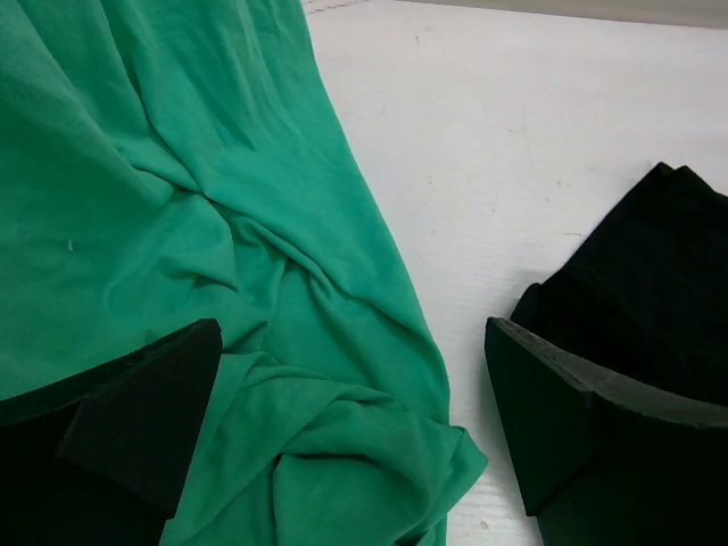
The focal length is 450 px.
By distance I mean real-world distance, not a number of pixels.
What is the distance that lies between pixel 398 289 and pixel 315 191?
0.271ft

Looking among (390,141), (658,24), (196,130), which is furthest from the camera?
(658,24)

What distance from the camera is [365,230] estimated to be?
263 mm

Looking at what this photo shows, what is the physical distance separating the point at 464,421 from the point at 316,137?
0.194 meters

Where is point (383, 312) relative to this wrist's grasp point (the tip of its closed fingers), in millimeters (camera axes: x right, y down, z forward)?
(14, 1, 81)

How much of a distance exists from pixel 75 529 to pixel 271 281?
0.159 meters

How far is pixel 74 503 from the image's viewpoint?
7.8 cm

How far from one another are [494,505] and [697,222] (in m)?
0.226

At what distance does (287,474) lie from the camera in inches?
6.21

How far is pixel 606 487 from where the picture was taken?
0.245 feet

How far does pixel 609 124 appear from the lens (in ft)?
1.114

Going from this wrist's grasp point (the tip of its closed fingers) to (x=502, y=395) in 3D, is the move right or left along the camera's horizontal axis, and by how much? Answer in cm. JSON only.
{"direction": "right", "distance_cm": 4.6}

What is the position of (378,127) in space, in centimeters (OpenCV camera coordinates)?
(0.8, -11.0, 32.3)

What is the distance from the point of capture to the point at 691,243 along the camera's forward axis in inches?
10.90

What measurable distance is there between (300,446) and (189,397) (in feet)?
0.179

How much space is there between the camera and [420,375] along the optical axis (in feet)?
0.707

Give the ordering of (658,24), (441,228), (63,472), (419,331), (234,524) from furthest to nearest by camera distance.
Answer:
1. (658,24)
2. (441,228)
3. (419,331)
4. (234,524)
5. (63,472)

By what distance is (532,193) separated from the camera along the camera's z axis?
0.296 m

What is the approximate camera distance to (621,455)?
2.75 inches

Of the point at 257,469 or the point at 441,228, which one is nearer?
the point at 257,469

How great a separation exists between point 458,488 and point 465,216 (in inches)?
6.44

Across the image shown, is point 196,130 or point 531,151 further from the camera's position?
point 531,151

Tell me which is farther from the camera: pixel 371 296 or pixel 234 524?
pixel 371 296

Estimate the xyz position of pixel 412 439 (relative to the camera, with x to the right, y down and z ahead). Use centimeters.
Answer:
(1.8, 6.3, 17.6)

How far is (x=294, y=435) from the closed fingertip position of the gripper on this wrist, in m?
0.050

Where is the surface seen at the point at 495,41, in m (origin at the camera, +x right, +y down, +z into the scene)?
(0.115, -0.213, 0.395)

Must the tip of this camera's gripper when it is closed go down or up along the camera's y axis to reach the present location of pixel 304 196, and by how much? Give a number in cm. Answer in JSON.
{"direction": "up", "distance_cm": 6.6}
